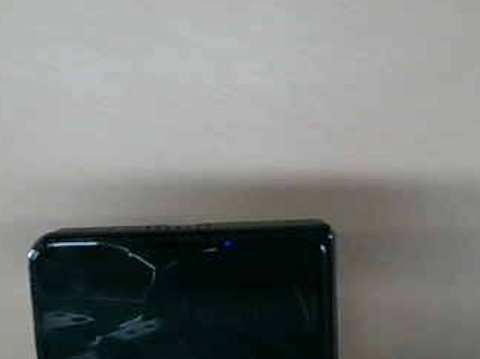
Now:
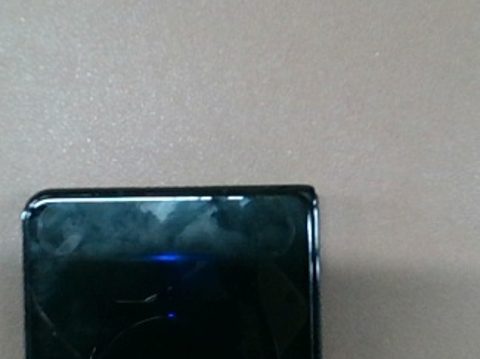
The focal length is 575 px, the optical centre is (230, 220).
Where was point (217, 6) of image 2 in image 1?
out of view
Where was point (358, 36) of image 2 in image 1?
out of view
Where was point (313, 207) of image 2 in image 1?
moved
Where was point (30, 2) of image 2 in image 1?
out of view
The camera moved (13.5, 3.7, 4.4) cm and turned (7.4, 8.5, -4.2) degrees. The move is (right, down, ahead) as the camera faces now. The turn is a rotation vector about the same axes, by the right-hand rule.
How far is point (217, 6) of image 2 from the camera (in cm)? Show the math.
Match in image 1: out of view, so can't triangulate
Depth by eye ≈ 14.9 cm
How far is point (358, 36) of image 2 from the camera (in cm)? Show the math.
Match in image 1: out of view, so can't triangulate
Depth by eye ≈ 15.2 cm
